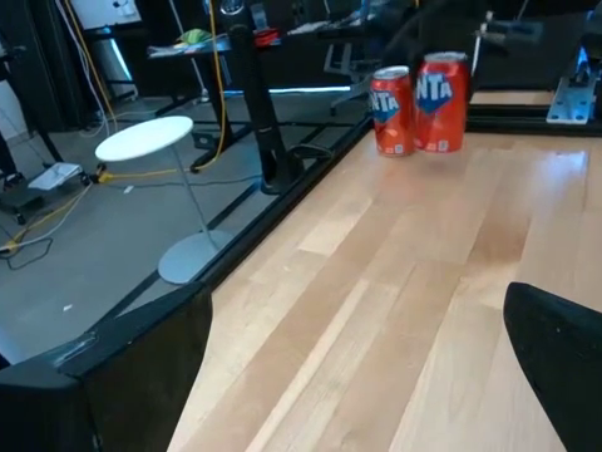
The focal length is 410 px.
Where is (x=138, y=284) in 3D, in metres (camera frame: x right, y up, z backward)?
(-0.849, -0.305, -2.128)

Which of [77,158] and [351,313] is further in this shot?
[77,158]

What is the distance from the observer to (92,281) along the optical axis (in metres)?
2.241

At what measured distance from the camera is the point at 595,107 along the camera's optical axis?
0.587 meters

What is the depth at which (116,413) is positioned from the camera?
0.067 m

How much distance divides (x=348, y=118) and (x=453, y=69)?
3.074 metres

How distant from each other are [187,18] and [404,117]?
14.721ft

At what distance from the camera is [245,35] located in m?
2.302

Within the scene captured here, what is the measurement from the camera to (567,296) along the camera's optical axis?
34.9 centimetres

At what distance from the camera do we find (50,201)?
132.31 inches

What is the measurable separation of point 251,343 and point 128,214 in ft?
8.956

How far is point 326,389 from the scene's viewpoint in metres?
0.324

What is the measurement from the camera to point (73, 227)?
2852 mm

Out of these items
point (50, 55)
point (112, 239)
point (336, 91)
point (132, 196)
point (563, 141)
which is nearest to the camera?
point (563, 141)

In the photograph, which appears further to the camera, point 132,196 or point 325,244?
point 132,196

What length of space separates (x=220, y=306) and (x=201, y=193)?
253.6cm

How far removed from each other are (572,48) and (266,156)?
6.334ft

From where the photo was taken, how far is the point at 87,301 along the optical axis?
2.094 m

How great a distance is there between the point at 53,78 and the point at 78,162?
4.224 feet

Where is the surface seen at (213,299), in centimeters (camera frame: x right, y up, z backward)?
(-9.5, -8.0, -44.5)

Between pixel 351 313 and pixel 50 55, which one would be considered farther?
pixel 50 55

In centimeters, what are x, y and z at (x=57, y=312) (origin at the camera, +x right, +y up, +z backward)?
(-124.9, -44.0, -208.1)

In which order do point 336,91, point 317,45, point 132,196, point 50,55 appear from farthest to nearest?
point 50,55 → point 336,91 → point 132,196 → point 317,45
